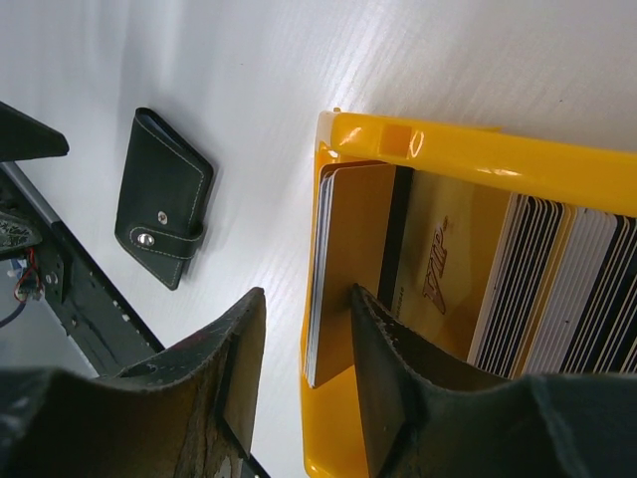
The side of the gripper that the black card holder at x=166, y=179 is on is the left.
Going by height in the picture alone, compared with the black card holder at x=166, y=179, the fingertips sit lower.
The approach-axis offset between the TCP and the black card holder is 110 millimetres.
